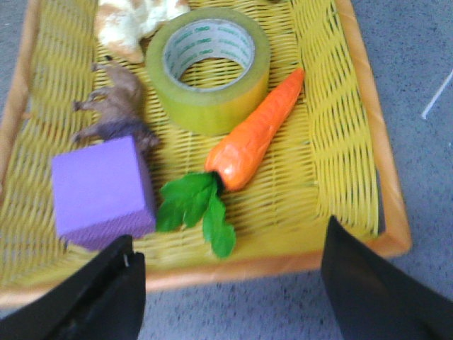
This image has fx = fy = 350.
The tape at (203, 33) is located 274 mm from the end effector's fingertips.
Out of the yellow basket at (328, 155) and the orange carrot-like toy at (191, 196), the TCP is closer to the orange carrot-like toy.
The along-axis distance from the fingertips to the purple block at (102, 189) works out to 124 mm.
The off-center distance of the purple block at (102, 189) from the gripper centerline is 89 mm to the left.
